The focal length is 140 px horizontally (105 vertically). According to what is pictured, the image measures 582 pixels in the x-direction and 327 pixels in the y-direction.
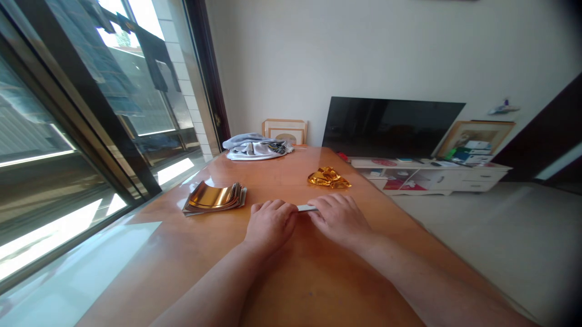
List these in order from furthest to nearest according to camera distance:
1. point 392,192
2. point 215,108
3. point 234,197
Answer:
point 392,192 → point 215,108 → point 234,197

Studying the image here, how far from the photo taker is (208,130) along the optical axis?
4.444 ft

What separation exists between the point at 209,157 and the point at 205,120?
532 mm

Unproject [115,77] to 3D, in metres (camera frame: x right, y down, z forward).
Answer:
(-1.563, -1.062, 1.290)

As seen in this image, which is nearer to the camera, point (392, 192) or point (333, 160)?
point (333, 160)

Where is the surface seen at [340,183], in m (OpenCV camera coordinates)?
(0.189, 0.082, 0.567)

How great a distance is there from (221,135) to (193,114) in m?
0.323

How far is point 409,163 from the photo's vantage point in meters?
1.632

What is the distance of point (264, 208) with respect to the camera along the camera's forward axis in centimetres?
30.2

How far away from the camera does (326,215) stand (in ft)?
0.882

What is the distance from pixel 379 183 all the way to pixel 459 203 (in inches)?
58.91

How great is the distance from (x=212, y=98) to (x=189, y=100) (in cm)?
20.0

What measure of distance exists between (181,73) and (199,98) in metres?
0.228

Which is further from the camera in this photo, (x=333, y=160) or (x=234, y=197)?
(x=333, y=160)

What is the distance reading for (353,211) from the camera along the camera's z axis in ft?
0.897

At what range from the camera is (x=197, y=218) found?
417 mm

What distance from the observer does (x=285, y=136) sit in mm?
1610

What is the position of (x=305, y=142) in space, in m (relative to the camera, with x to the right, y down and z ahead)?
(0.147, -0.384, 1.651)

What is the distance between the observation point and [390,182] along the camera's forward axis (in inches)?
73.06

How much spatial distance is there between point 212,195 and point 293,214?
0.274 m

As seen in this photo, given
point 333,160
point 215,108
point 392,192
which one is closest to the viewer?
point 333,160

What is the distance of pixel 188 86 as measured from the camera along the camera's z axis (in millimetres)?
1131
